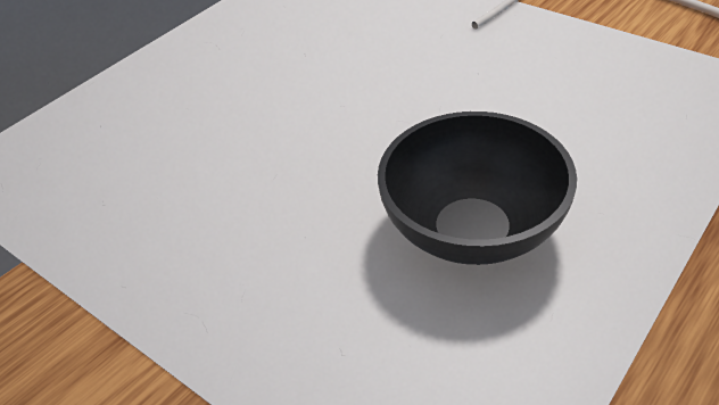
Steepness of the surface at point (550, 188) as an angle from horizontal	60°
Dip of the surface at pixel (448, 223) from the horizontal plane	0°
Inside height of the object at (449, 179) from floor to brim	35 millimeters
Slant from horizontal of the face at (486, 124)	83°
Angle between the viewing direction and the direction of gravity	46°
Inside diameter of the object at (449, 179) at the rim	84 millimeters
